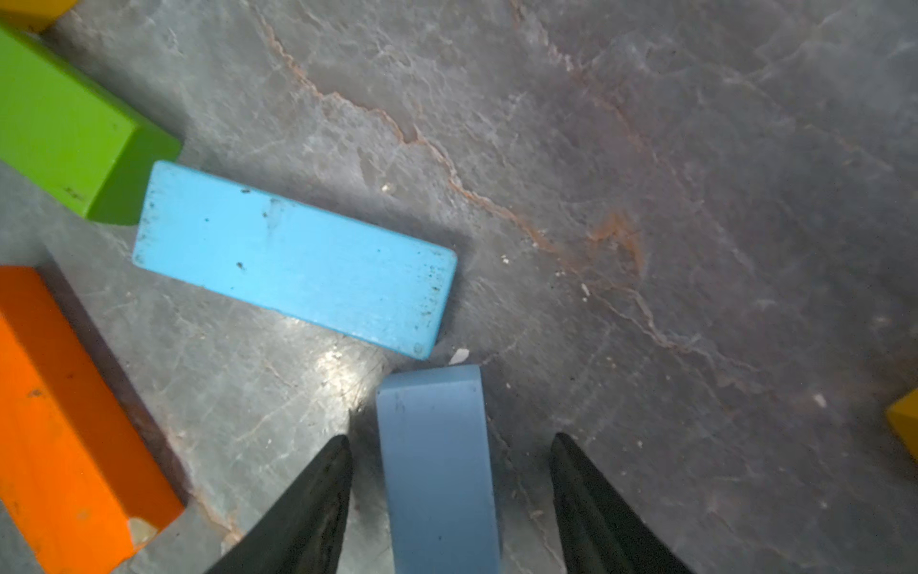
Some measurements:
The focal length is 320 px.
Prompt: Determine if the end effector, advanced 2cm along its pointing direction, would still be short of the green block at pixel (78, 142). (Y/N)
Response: Y

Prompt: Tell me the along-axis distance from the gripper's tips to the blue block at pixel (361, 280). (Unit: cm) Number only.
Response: 1.4

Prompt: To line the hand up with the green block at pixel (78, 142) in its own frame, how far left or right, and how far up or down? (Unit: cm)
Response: left by 10.4 and up by 8.0

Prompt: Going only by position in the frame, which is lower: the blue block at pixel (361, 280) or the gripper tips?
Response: the gripper tips

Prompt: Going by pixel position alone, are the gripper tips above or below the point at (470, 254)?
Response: below

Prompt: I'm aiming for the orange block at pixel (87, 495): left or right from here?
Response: left

